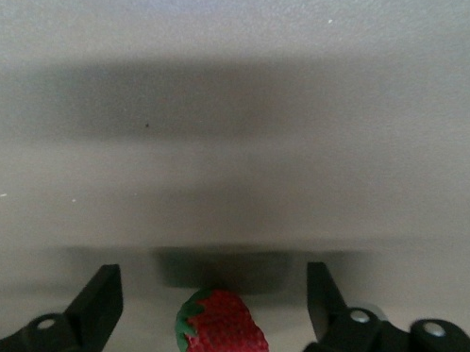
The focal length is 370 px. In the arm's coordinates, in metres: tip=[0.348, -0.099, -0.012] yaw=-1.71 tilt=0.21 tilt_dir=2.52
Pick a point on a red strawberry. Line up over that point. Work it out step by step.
Red strawberry: pixel (217, 332)
Where the gripper would land: (216, 290)
Error right in the image ≈ 0.004 m
Error up in the image ≈ -0.005 m
Image right, in the arm's axes = (cos(yaw), sin(yaw)) = (cos(-1.71), sin(-1.71)) = (-0.139, -0.990)
Image up, in the arm's axes = (-sin(yaw), cos(yaw)) = (0.990, -0.139)
Move = error right × image right + error up × image up = 0.004 × (-0.139, -0.990) + (-0.005) × (0.990, -0.139) = (-0.006, -0.003) m
Goal = tip + move = (0.348, -0.099) + (-0.006, -0.003) = (0.342, -0.102) m
Distance to move = √((-0.006)² + (-0.003)²) = 0.007 m
Lined up before moving (within 0.02 m)? 0.007 < 0.02, so yes
